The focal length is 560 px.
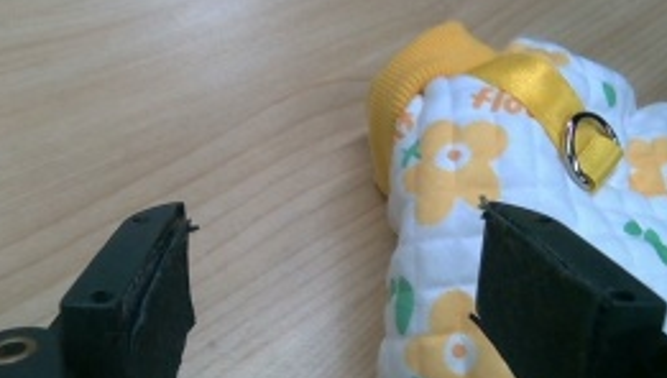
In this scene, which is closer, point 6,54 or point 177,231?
point 177,231

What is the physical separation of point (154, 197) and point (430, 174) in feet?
0.323

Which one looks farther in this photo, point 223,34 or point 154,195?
point 223,34

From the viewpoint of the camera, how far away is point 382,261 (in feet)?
0.635

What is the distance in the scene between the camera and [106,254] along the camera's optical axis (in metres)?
0.077

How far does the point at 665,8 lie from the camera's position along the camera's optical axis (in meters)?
0.319

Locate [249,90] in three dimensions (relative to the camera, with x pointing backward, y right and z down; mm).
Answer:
(-230, -36, -41)

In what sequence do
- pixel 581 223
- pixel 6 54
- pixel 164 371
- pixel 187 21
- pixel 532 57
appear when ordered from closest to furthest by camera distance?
1. pixel 164 371
2. pixel 581 223
3. pixel 532 57
4. pixel 6 54
5. pixel 187 21

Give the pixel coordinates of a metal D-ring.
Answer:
(591, 149)

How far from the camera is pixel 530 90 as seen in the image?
16.3 centimetres

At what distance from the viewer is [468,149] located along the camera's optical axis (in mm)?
151

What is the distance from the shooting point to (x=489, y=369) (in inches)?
5.27

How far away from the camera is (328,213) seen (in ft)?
0.661

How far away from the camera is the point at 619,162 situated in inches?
6.74

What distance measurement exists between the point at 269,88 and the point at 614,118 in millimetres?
127

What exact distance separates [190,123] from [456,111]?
105 millimetres

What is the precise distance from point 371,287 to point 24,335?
13.4 cm

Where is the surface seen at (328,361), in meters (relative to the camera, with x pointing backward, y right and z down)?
(-0.169, -0.002, 0.053)
